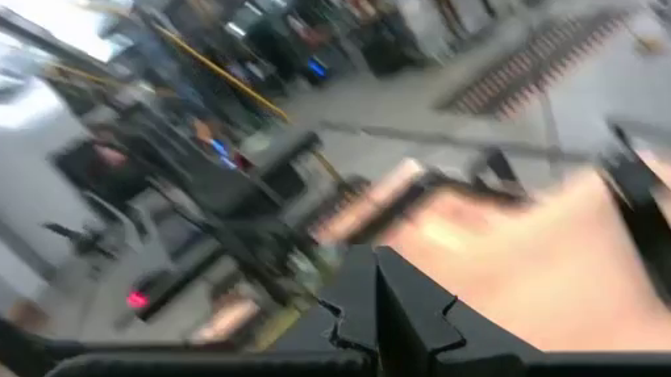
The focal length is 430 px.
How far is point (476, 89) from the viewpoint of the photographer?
3.913 metres

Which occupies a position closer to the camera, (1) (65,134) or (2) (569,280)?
(2) (569,280)

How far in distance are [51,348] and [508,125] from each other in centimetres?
297.7

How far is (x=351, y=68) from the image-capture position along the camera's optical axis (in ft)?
18.627

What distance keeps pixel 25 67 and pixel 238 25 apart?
2.396 m

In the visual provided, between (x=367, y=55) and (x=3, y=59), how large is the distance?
4.035m

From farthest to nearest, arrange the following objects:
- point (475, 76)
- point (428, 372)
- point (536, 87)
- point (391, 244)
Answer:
point (475, 76) > point (536, 87) > point (391, 244) > point (428, 372)

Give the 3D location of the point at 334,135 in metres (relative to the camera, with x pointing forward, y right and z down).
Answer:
(5.135, -0.007, -0.629)

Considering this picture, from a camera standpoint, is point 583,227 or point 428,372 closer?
point 428,372

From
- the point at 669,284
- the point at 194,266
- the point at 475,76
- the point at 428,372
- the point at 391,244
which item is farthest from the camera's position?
the point at 475,76

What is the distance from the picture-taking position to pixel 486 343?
60mm

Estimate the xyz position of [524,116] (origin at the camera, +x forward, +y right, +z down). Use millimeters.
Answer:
(3017, 1337, -512)

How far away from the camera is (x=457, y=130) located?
340.6cm

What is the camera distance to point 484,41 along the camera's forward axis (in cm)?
509.2

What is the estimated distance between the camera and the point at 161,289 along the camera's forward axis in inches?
43.21

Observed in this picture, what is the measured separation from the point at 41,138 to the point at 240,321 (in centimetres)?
541.4

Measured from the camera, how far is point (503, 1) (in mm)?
5380

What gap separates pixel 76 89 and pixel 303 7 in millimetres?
2804

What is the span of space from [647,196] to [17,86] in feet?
19.971

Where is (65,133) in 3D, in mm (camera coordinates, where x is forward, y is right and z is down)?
(5164, -3276, -670)

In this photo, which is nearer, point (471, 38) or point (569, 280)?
point (569, 280)

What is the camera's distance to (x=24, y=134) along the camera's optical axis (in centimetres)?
493.9

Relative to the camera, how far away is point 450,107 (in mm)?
3909
